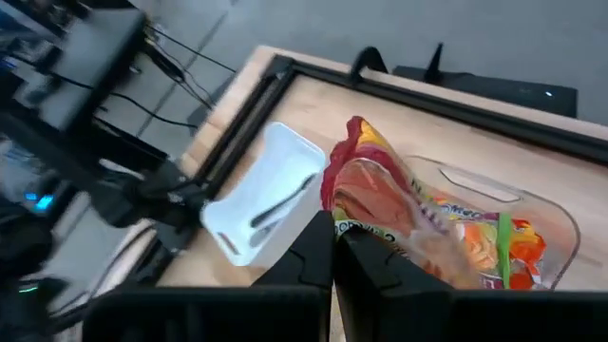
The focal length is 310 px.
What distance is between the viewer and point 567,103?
0.70 metres

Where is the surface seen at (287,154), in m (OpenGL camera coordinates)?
(-0.029, 0.033, -0.529)

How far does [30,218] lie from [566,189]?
1.956 ft

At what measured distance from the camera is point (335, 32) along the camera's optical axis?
1.88m

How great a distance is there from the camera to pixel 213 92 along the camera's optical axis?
7.551ft

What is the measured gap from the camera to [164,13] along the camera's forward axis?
3476 mm

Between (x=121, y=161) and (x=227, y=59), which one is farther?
(x=227, y=59)

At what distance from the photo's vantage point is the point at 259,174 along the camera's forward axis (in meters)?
0.52

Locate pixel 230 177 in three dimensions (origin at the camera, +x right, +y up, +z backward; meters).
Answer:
(-0.146, -0.007, -0.610)

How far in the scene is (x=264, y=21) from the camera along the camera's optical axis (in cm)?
235.1

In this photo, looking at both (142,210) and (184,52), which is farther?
(184,52)

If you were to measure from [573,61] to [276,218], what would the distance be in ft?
4.31

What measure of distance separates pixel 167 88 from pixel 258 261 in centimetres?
249.4

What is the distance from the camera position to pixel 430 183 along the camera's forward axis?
0.41 m

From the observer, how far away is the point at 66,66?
100.5cm

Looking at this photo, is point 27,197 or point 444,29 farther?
point 444,29

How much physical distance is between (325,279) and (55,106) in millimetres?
1147
